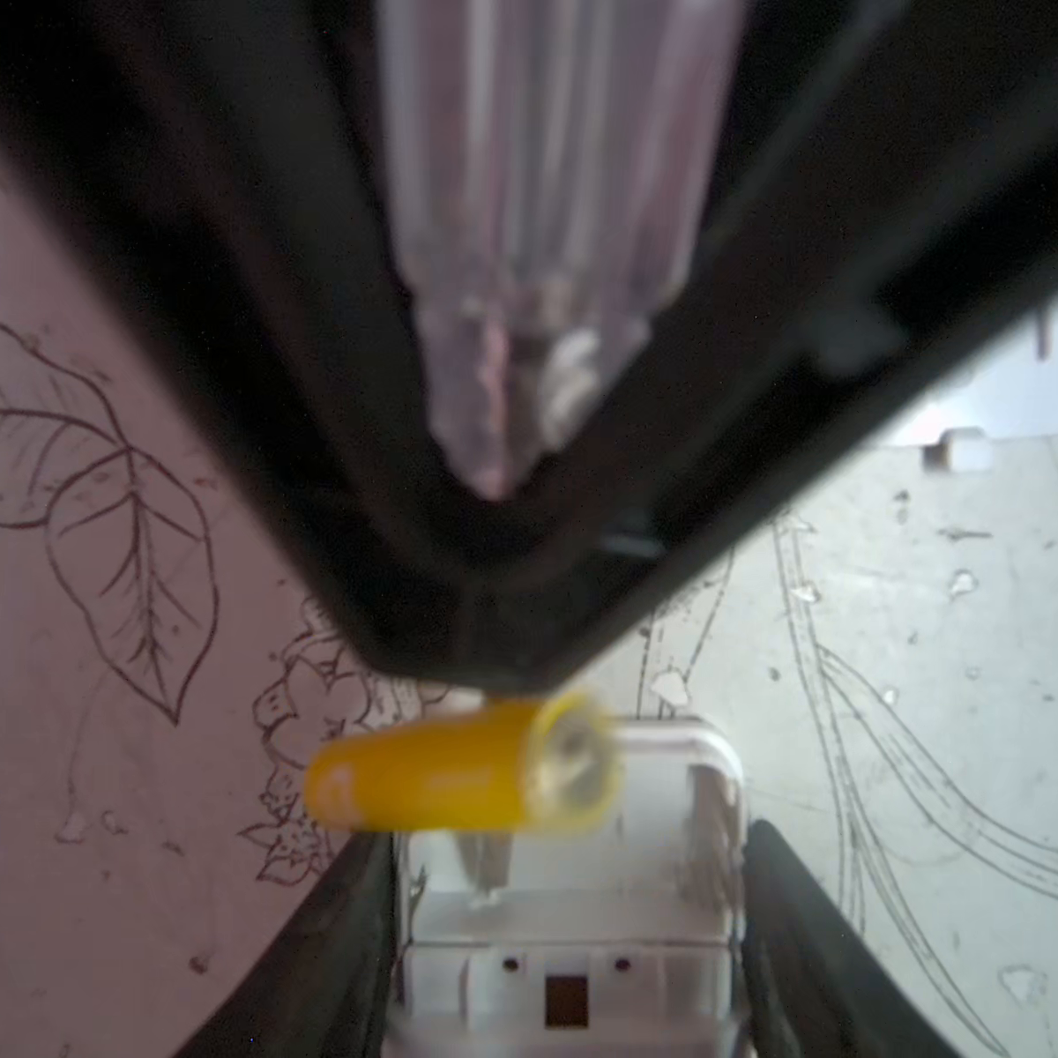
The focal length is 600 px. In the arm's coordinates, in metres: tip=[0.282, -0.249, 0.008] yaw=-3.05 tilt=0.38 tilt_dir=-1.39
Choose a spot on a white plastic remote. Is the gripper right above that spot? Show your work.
White plastic remote: at (561, 954)
Spot straight below the gripper: (561, 856)
Gap right in the picture ≈ 0.000 m
Gap up in the picture ≈ -0.006 m
Picture right, in the arm's axes = (cos(yaw), sin(yaw)) = (cos(-3.05), sin(-3.05)) = (-0.996, -0.091)
Picture up, in the arm's axes = (-sin(yaw), cos(yaw)) = (0.091, -0.996)
Move = gap right · picture right + gap up · picture up = 0.000 · (-0.996, -0.091) + (-0.006) · (0.091, -0.996) = (-0.001, 0.006) m
New position = tip + move = (0.282, -0.249) + (-0.001, 0.006) = (0.281, -0.243) m
Distance to move = √((-0.001)² + 0.006²) = 0.006 m
Lined up (within 0.02 m)? 0.006 < 0.02, so yes
